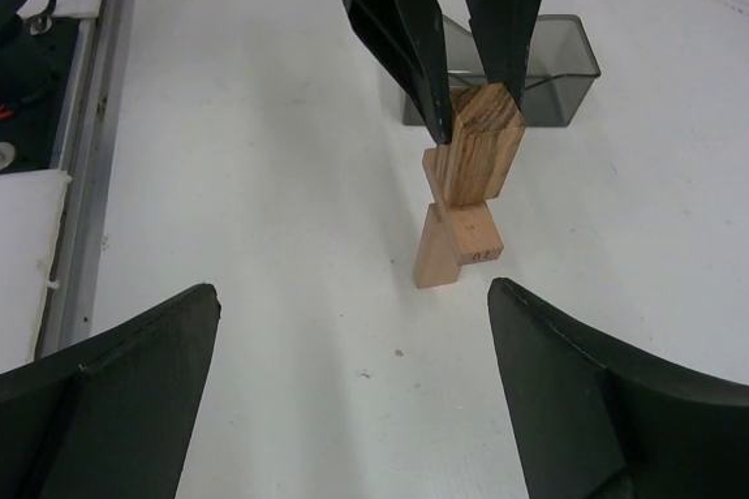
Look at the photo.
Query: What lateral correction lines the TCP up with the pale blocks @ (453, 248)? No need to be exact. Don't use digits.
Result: Right by two inches
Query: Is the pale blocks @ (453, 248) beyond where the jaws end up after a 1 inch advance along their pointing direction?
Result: Yep
